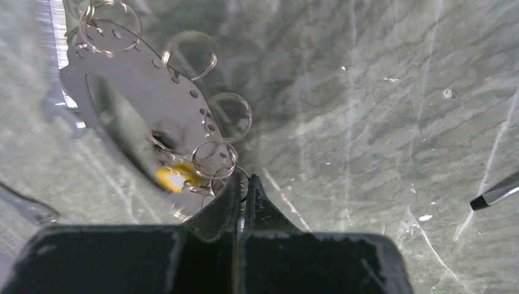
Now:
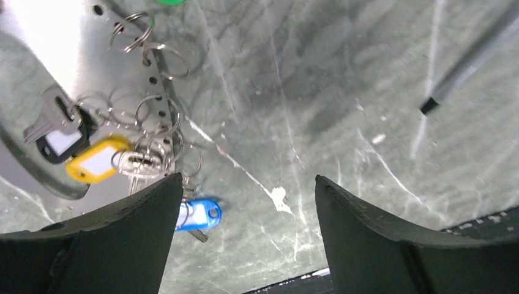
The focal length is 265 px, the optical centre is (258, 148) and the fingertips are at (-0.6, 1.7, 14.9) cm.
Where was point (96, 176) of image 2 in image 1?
[175, 187]
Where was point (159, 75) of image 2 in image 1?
[253, 135]
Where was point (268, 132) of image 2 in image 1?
[328, 193]
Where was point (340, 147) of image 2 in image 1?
[388, 216]
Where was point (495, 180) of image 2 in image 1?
out of view
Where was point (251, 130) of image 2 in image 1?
[314, 188]
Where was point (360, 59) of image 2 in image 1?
[422, 156]
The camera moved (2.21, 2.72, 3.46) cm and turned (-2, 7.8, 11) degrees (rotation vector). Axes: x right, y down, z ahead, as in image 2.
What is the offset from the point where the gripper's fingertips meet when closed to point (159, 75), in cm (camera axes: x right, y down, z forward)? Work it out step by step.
Match in image 1: (253, 135)
Lens distortion: small
With the camera's turn undone = (253, 135) rotated by (2, -7.8, -11) degrees = (213, 130)
Parallax in y = 130 - 75 = 55 px
Pixels from centre = 130 - 148 = -18 px
Depth = (focal length × move down - pixels from centre × move ahead) / parallax = (265 × 2.72 - (-18) × 3.46) / 55 = (720.8 - (-62.28)) / 55 = 783.08 / 55 = 14.2 cm
Right of the camera = (x - centre x) × depth / focal length = (159 - 258) × 14.2 / 265 = -5.3 cm
Down from the camera = (y - centre y) × depth / focal length = (75 - 148) × 14.2 / 265 = -3.9 cm
Offset = (right, down, depth) - fingertips = (-5.3, -3.9, 14.2) - (-0.6, 1.7, 14.9) = (-4.7, -5.6, -0.7) cm
Between the fingers? no
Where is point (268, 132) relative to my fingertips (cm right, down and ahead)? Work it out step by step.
Match in image 1: (328, 193)
Lens distortion: small
With the camera's turn undone = (328, 193) rotated by (2, -7.8, -11) degrees = (297, 172)
Parallax in y = 172 - 132 = 40 px
Pixels from centre = 172 - 148 = 24 px
Depth = (focal length × move down - pixels from centre × move ahead) / parallax = (265 × 2.72 - 24 × 3.46) / 40 = (720.8 - 83.04) / 40 = 637.76 / 40 = 15.9 cm
Right of the camera = (x - centre x) × depth / focal length = (268 - 258) × 15.9 / 265 = 0.6 cm
Down from the camera = (y - centre y) × depth / focal length = (132 - 148) × 15.9 / 265 = -1.0 cm
Offset = (right, down, depth) - fingertips = (0.6, -1.0, 15.9) - (-0.6, 1.7, 14.9) = (1.2, -2.7, 1.0) cm
Between the fingers? no
